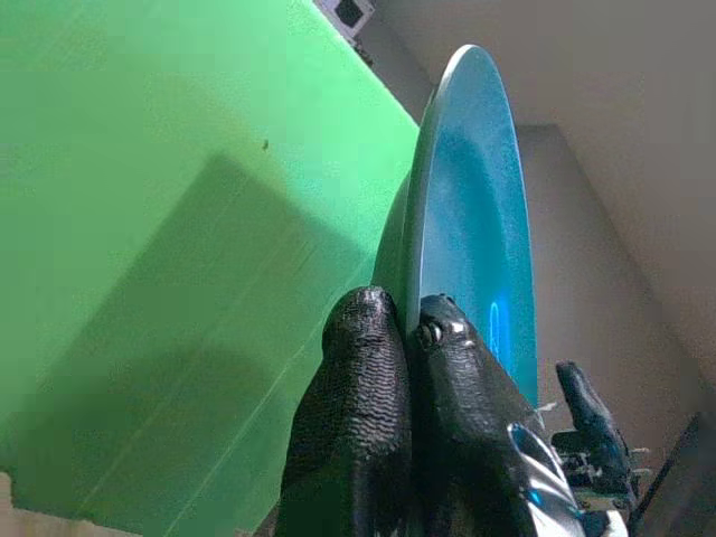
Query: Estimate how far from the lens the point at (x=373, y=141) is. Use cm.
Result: around 45.2 cm
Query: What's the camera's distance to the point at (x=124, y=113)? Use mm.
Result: around 333 mm
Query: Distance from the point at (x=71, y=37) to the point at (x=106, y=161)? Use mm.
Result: around 83 mm
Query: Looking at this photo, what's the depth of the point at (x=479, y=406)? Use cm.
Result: around 6.3 cm
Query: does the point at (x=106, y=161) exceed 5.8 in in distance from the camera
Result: yes
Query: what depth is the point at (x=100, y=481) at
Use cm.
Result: around 39.1 cm
